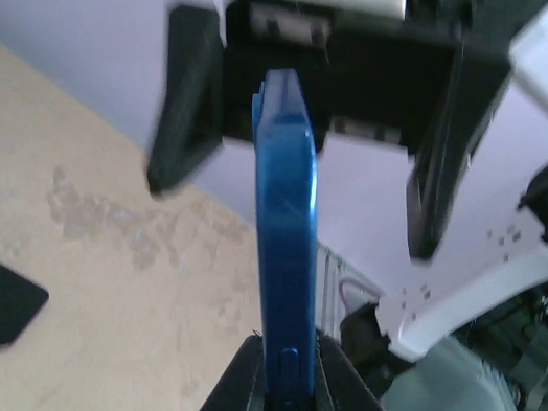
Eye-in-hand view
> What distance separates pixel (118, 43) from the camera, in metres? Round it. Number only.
0.66
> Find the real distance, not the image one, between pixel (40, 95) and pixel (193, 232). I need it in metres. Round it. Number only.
0.30
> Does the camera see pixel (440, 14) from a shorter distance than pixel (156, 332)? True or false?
True.
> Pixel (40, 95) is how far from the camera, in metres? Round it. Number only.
0.59
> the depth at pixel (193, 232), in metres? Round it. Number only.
0.60
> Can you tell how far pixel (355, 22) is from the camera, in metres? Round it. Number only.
0.16
